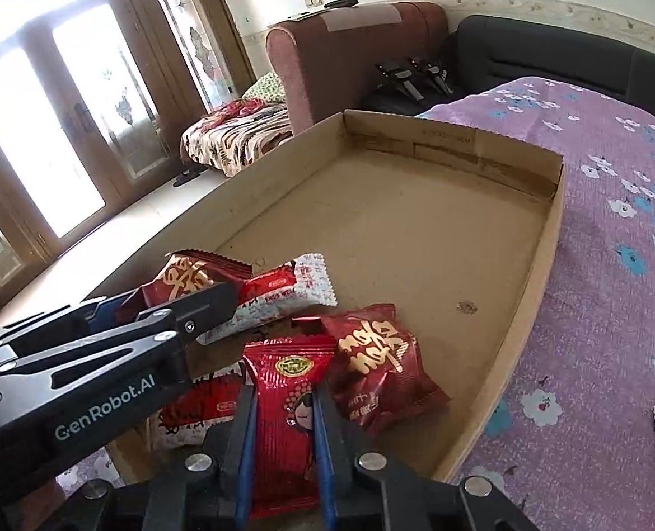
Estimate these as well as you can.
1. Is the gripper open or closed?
Open, at least partly
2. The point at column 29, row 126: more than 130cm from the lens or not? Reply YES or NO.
YES.
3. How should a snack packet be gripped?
Grip it gently so the wrapper doesn't tear and the contents aren't crushed.
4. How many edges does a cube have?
A cube has 12 edges.
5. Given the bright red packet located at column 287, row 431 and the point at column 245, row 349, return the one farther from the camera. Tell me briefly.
The point at column 245, row 349.
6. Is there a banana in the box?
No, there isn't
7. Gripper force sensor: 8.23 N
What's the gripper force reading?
8.23 N
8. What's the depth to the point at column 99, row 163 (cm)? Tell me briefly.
Approximately 231.6cm.
